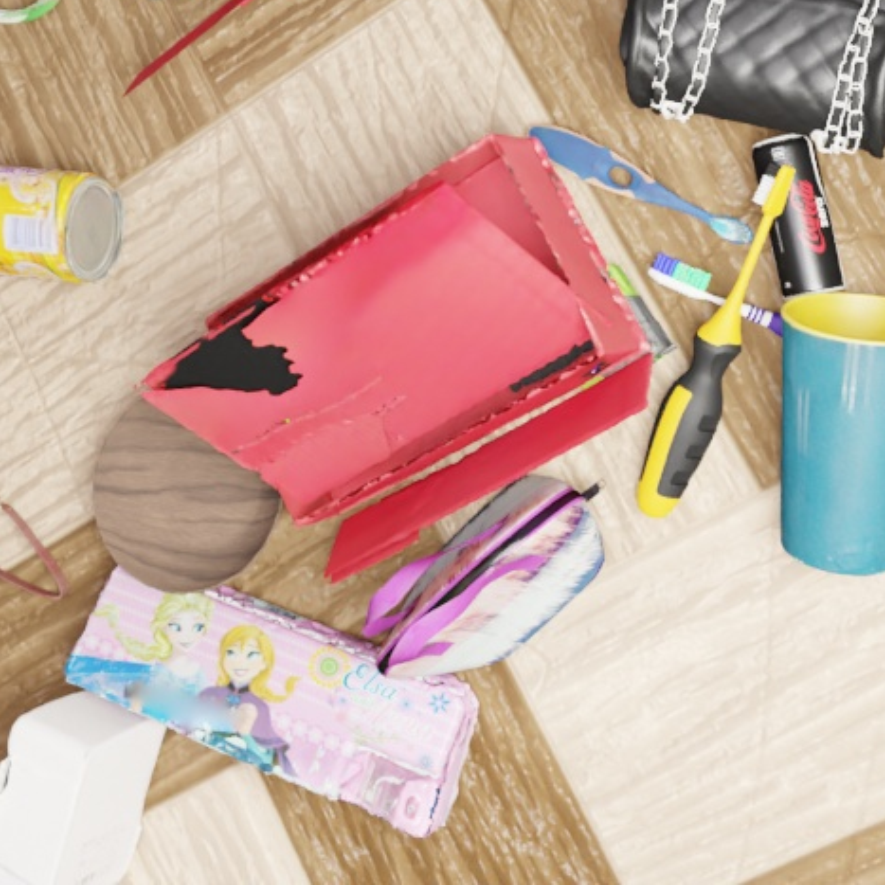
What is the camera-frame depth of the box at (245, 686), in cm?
96.3
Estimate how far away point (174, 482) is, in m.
0.982
